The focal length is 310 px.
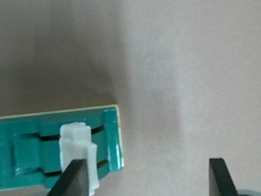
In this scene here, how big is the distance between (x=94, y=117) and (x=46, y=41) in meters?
0.075

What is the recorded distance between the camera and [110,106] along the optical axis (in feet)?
0.794

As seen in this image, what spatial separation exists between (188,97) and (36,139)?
11.5 cm

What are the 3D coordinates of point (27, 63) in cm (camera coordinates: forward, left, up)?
(23.8, 7.5, 2.6)

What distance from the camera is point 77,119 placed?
7.85 inches

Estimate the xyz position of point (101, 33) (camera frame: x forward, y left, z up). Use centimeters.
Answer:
(23.9, 2.2, 4.9)

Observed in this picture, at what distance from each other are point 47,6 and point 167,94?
11.3cm

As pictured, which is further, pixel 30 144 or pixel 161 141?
pixel 161 141

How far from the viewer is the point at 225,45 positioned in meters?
0.244

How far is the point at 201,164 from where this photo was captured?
0.252 metres

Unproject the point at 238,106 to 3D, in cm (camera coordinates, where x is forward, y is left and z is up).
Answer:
(24.9, -8.9, -0.7)

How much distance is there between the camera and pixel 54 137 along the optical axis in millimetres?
202

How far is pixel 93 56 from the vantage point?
0.788ft

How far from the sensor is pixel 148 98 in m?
0.245

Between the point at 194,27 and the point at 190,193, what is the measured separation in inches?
5.23

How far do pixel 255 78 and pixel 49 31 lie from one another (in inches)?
6.60

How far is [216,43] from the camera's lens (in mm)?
244

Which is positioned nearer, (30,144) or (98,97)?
(30,144)

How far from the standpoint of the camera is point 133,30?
24.0 centimetres

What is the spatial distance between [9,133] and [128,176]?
0.092m
